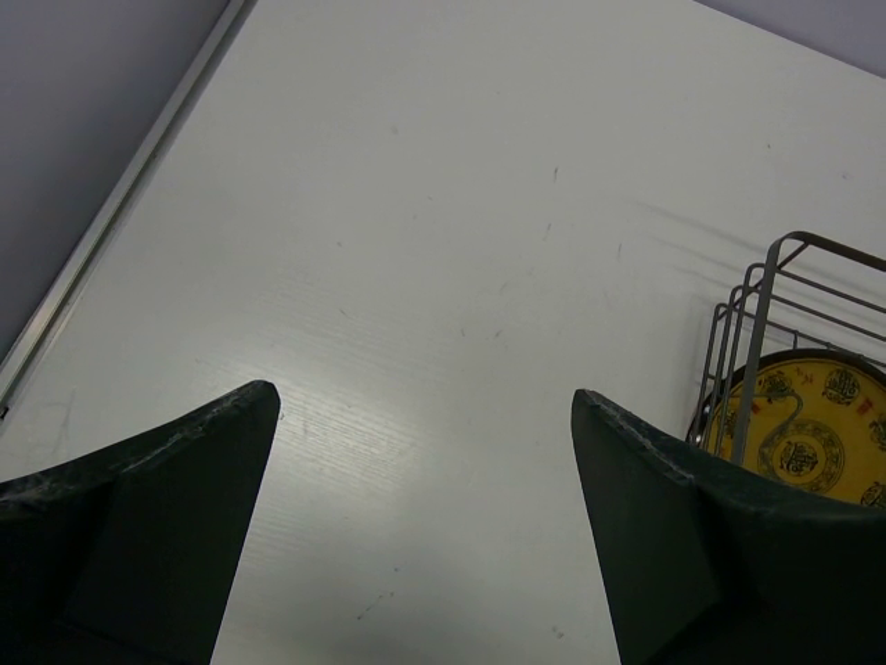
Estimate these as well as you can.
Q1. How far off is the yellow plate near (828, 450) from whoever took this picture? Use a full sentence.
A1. The z-distance from the camera to the yellow plate near (828, 450) is 339 mm.

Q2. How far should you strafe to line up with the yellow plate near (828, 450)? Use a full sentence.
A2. The side-to-side move that centers the gripper on the yellow plate near (828, 450) is 248 mm to the right.

